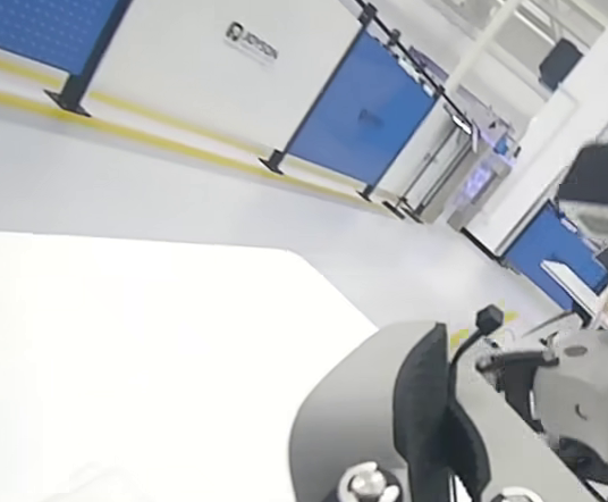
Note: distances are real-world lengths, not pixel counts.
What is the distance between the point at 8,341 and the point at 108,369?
0.06 meters

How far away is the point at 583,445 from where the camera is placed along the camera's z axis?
0.688ft

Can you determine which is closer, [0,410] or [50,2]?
[0,410]

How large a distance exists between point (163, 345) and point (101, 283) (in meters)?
0.08

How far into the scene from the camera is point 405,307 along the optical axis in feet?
9.61

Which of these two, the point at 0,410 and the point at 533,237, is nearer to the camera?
the point at 0,410

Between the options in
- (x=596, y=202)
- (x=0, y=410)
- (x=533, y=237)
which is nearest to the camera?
(x=596, y=202)

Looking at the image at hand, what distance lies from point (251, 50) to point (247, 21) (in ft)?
0.47

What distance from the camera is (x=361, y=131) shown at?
3.95 m

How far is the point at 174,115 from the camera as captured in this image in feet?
9.61

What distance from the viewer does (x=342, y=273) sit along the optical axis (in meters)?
2.86

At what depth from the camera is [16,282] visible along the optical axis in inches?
18.13

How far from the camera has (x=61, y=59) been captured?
2.40 metres

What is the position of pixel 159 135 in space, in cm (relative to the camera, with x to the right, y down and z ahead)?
(-64.5, -51.3, 287.5)

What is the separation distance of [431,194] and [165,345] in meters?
4.80

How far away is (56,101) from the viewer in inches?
98.19

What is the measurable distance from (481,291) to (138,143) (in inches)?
103.79

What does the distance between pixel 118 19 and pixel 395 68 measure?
1.86 metres

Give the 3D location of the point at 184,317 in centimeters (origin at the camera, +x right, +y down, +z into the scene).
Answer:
(-11.1, 6.3, 54.7)

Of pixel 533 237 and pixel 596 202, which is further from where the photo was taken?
pixel 533 237

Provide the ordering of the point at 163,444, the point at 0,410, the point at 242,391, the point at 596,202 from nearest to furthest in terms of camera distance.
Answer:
the point at 596,202, the point at 0,410, the point at 163,444, the point at 242,391

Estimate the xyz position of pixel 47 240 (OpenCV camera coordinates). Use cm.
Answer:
(-21.2, -0.6, 52.5)

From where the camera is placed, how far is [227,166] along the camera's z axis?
3240 millimetres
